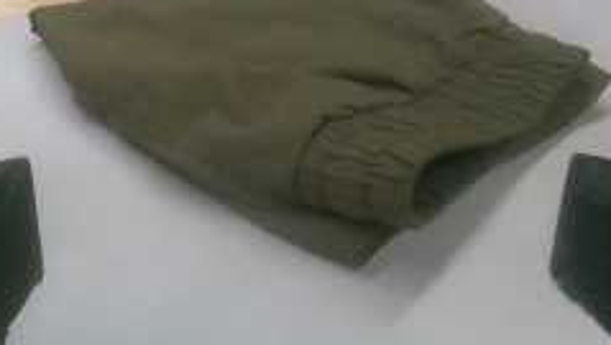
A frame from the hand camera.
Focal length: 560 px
Check whether point (x=387, y=21) lies at a greater depth than point (x=83, y=300). Answer yes or no. yes
How far does point (x=100, y=233) lie from the point of view of this shot? 0.216 m
Identify whichever of point (x=520, y=185) and point (x=361, y=29) lies farther from the camera. point (x=361, y=29)
